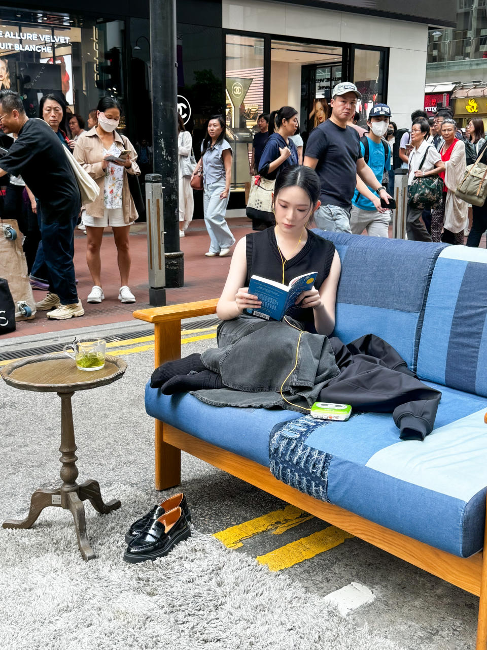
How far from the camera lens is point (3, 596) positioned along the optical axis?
8.82ft

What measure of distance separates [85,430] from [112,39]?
1013 cm

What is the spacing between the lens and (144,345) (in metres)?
6.17

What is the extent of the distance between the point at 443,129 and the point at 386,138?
4.62 meters

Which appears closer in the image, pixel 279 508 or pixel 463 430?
pixel 463 430

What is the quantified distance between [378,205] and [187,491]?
3670mm

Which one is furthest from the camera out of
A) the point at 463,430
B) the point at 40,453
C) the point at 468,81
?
the point at 468,81

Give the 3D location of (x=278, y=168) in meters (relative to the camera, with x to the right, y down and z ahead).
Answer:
(0.41, -1.83, 8.41)

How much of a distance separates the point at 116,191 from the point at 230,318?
4.09 meters

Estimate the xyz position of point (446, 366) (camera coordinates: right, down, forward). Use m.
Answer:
(0.94, 0.19, 3.34)

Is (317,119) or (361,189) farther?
(317,119)

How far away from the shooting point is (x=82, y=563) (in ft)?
9.50

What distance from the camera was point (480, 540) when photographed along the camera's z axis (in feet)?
7.32

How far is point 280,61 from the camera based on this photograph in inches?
694

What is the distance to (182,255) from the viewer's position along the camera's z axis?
7941mm

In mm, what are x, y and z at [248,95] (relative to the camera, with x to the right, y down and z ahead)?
(109, -4701, 14773)

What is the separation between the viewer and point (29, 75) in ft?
39.1

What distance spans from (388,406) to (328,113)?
557 inches

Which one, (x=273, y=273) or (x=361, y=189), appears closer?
(x=273, y=273)

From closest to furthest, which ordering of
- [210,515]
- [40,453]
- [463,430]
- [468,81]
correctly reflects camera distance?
[463,430] → [210,515] → [40,453] → [468,81]

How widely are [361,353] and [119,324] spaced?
3662 mm

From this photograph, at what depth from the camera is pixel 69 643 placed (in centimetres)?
244

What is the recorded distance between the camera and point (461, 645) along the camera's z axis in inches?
96.9
